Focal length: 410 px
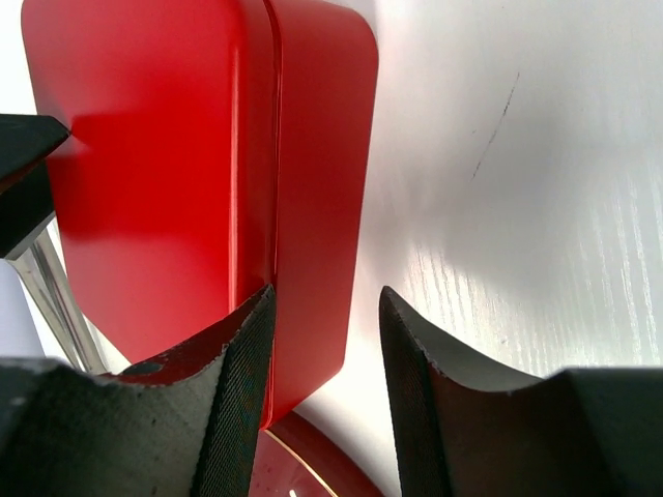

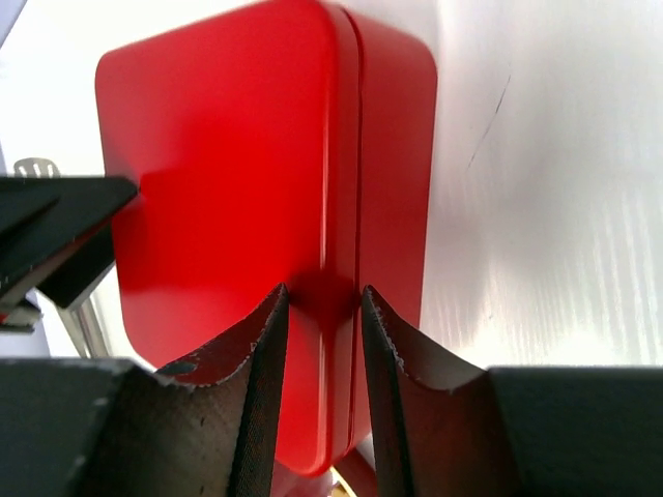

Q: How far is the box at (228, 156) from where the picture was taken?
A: Around 160 millimeters.
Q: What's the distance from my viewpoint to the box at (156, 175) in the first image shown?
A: Around 156 millimeters.
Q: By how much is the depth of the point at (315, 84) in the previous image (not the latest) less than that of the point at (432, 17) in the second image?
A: 29 millimeters.
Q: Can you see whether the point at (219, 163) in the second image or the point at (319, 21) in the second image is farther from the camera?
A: The point at (219, 163) in the second image.
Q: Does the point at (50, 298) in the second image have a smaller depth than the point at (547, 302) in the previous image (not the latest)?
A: No.
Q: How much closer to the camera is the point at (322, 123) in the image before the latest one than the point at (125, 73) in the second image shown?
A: 59 millimeters.
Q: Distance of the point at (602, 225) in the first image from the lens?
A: Around 125 millimeters.
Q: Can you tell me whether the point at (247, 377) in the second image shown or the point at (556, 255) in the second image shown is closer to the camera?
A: The point at (247, 377) in the second image shown.
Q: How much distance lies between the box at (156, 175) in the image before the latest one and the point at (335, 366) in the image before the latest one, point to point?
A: Around 122 millimeters.
